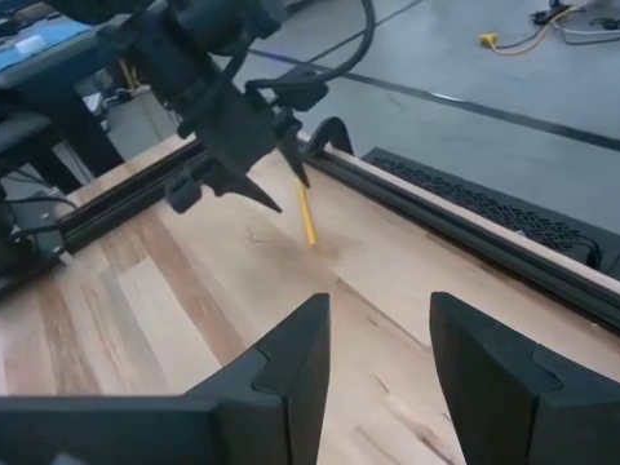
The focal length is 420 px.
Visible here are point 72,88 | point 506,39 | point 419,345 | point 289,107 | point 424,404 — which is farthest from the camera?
point 506,39

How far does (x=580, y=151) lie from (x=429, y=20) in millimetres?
2118

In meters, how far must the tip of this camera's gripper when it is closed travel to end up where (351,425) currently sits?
0.221

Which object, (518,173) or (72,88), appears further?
(518,173)

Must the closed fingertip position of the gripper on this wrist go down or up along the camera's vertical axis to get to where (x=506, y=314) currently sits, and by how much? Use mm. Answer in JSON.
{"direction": "down", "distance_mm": 45}

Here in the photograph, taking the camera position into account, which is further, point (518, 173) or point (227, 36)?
point (518, 173)

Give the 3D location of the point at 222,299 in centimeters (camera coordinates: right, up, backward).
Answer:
(-8.7, -6.7, -42.7)

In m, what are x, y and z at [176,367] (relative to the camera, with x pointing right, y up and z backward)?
(-0.119, -0.121, -0.382)

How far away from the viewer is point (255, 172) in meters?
0.588

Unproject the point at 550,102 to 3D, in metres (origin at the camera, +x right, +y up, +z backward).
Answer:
(1.214, 0.655, -2.025)

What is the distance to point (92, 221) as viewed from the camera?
589 millimetres

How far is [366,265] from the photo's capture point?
40.2 cm

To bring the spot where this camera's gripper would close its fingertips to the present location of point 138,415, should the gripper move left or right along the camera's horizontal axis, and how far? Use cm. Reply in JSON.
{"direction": "left", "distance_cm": 3.3}

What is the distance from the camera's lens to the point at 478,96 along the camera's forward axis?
226.6 cm

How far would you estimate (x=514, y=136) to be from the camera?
6.270 ft

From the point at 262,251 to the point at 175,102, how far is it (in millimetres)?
178

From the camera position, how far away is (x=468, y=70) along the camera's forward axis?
8.256 ft

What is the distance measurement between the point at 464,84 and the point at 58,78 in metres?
2.163

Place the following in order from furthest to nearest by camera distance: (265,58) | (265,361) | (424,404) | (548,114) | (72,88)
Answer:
(265,58), (548,114), (72,88), (424,404), (265,361)

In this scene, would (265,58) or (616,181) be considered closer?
(616,181)

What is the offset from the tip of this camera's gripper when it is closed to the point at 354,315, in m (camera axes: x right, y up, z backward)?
(0.021, -0.053, -0.256)

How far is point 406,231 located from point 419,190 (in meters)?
0.057

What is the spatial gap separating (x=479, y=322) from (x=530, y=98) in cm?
240.9

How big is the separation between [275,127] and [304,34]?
390.5 centimetres

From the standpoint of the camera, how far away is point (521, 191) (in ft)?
5.366

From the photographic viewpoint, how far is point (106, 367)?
40.6cm

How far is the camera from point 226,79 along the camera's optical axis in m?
0.360
